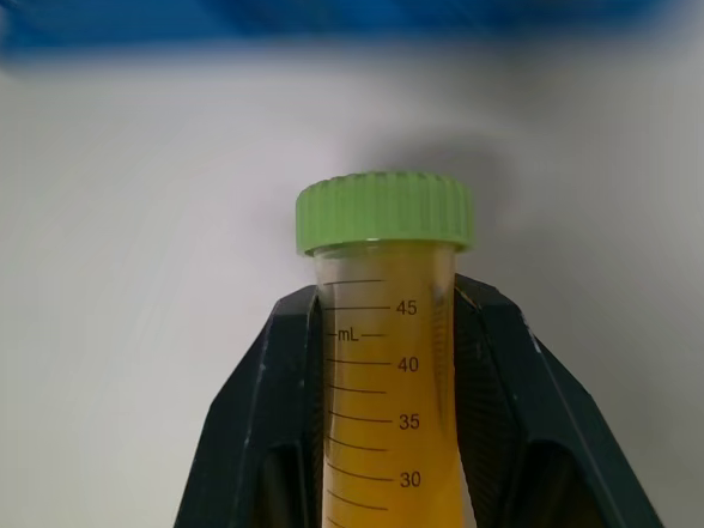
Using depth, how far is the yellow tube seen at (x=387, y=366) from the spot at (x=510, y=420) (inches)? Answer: 1.0
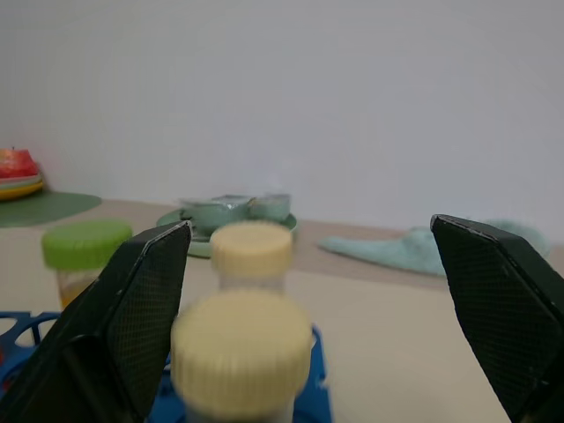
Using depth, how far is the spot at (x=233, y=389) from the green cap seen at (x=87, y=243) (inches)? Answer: 4.3
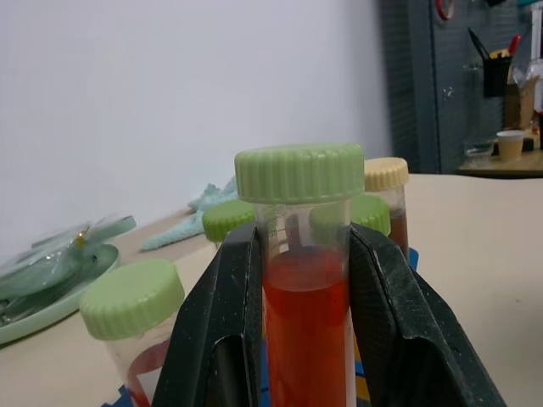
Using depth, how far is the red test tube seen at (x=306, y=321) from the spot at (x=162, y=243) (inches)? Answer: 17.1
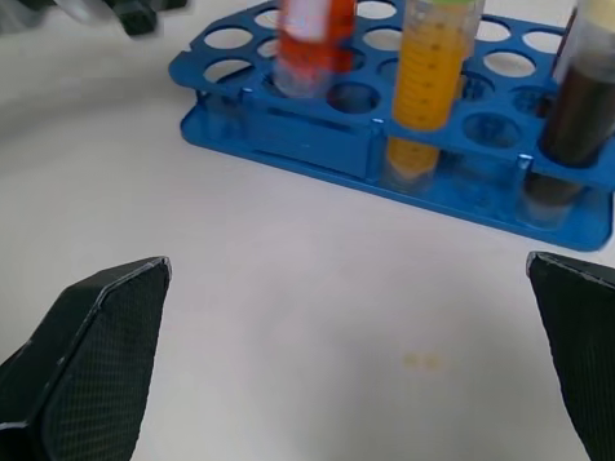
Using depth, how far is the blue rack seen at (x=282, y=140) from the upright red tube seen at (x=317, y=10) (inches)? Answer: 2.8
